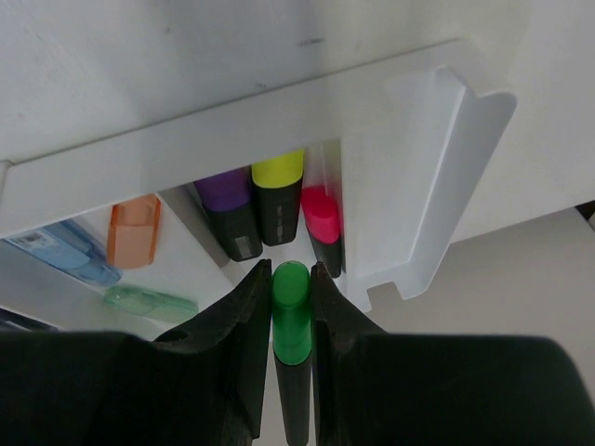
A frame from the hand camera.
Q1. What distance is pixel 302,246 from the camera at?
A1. Estimated at 291 millimeters.

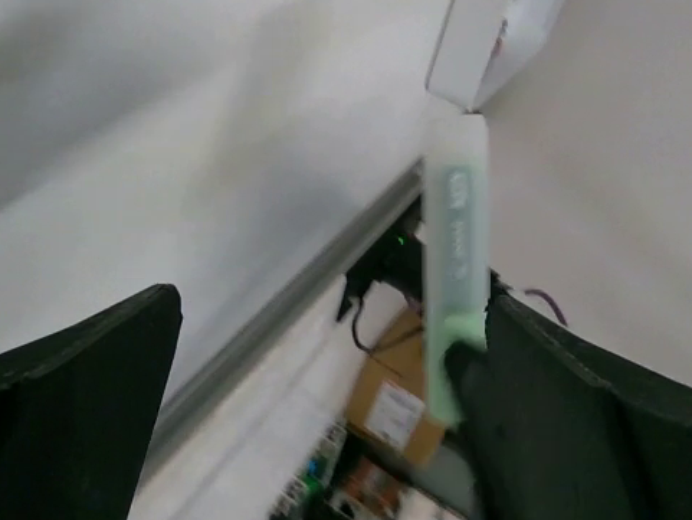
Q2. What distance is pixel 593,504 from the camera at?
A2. Estimated at 83 millimeters.

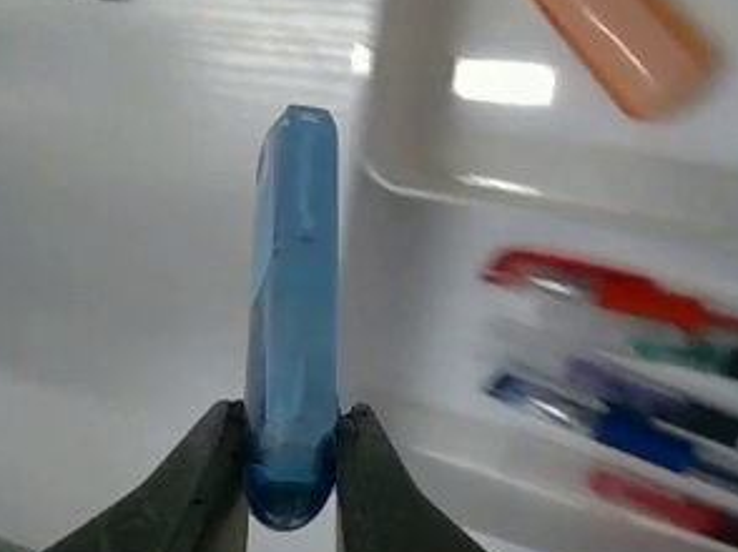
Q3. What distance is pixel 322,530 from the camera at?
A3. Estimated at 362 millimeters.

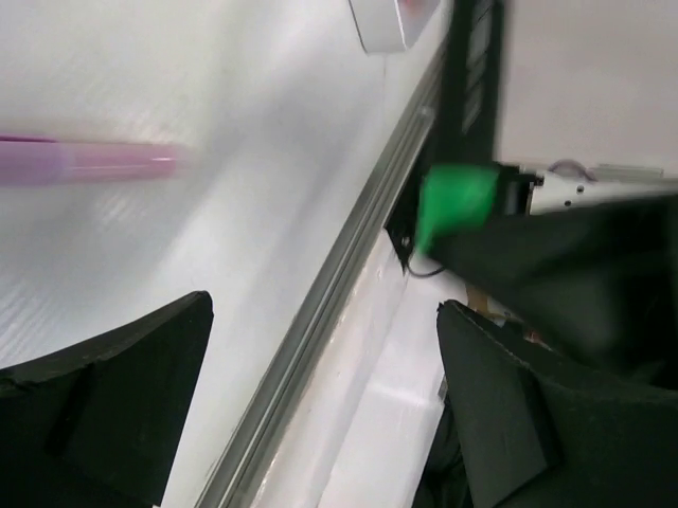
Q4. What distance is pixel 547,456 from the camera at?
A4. Estimated at 70 millimeters.

